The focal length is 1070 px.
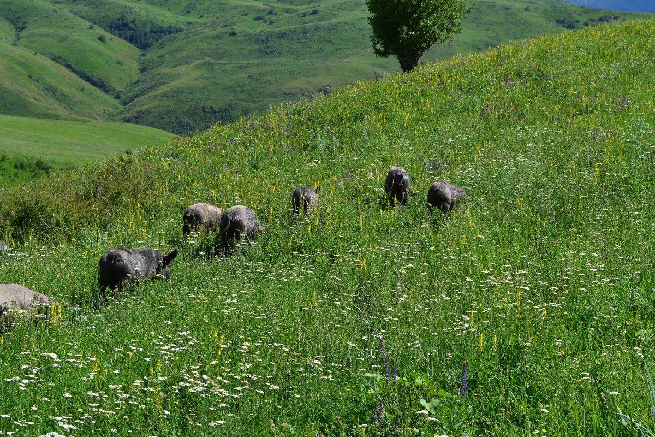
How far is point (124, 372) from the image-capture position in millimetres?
8961

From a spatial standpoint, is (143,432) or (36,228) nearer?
(143,432)

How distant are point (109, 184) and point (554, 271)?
13309 millimetres

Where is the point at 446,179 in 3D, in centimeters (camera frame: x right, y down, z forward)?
(226, -74, 2019)

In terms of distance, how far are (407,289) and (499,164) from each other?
29.5ft

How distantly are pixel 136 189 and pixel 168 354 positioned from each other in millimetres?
14337

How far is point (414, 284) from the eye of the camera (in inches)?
473

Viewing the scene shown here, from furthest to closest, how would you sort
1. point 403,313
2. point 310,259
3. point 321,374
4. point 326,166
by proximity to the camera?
point 326,166 > point 310,259 > point 403,313 > point 321,374

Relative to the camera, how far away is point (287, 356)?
9445 mm

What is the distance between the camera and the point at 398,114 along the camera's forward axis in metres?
29.2

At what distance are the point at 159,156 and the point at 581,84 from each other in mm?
11893

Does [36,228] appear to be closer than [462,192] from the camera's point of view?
No

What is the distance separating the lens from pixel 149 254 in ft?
48.4

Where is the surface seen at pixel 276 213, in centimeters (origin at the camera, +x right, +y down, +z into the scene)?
(-89, -8, 1855)

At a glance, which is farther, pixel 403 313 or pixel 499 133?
pixel 499 133

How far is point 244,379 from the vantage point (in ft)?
28.4

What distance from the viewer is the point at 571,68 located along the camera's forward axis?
30.2 m

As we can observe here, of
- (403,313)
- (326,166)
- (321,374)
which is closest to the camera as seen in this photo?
(321,374)

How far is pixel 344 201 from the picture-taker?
19.2 meters

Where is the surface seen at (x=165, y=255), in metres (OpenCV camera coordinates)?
(-2.29, 0.53, 15.05)

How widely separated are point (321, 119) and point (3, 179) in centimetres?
1852

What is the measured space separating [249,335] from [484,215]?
6925mm

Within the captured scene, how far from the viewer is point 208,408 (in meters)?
8.07
